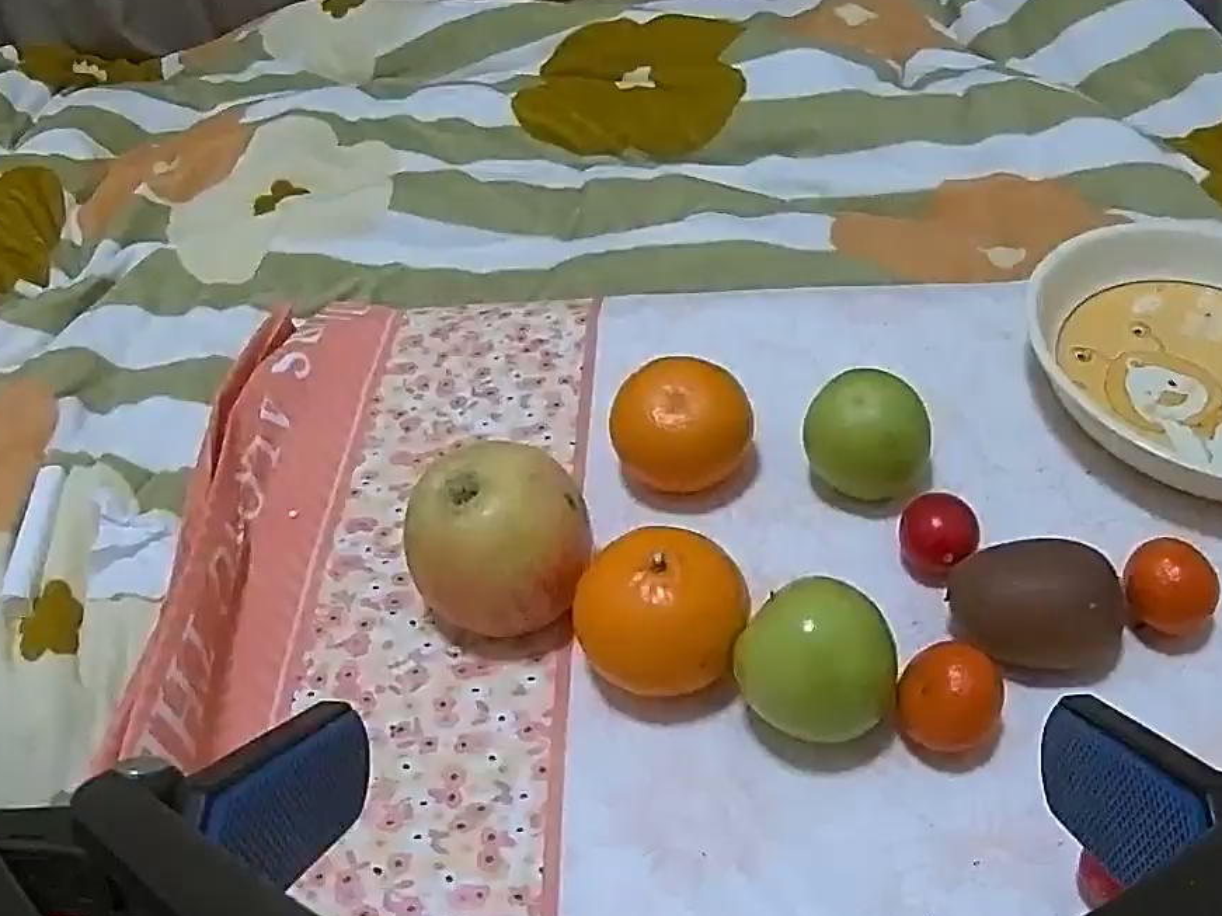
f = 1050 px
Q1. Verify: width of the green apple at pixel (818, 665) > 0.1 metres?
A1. No

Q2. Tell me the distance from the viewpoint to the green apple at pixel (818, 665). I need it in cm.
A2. 33.1 centimetres

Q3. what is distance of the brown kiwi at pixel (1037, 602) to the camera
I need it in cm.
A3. 35.4 centimetres

